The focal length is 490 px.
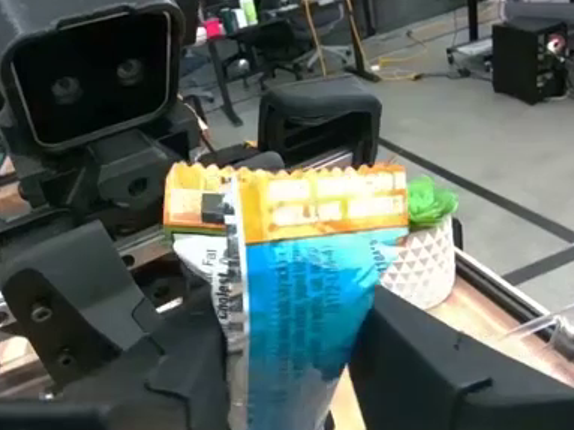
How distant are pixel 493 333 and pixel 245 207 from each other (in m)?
0.62

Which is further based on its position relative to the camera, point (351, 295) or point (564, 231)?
point (564, 231)

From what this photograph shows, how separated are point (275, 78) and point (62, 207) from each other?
509.2 centimetres

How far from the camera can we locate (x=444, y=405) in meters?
0.07

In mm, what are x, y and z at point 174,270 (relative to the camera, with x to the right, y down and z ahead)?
(-41, 20, 175)

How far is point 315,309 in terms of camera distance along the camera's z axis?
8.5 centimetres

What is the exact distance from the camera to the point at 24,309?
12.3cm

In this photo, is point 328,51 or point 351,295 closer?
point 351,295

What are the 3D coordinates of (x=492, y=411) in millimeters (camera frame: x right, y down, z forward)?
(23, 22, 57)

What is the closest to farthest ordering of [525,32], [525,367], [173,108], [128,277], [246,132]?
[525,367] → [128,277] → [173,108] → [525,32] → [246,132]

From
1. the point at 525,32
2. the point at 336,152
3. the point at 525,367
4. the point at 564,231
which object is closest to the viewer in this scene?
the point at 525,367

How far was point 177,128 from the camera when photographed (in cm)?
15.6

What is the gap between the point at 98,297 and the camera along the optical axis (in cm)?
12.3

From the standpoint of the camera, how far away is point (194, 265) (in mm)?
85

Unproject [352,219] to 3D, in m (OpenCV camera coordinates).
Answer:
(0.011, 0.001, 0.085)

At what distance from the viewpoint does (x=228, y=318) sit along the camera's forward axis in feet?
0.27

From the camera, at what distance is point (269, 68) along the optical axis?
4855 millimetres

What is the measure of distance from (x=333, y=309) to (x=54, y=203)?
0.322ft

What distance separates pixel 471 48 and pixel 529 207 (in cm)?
236.4

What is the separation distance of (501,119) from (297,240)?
3505 mm

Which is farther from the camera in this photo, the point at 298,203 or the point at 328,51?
the point at 328,51

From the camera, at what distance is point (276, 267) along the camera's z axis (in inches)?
3.23

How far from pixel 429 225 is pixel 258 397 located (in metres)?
0.57
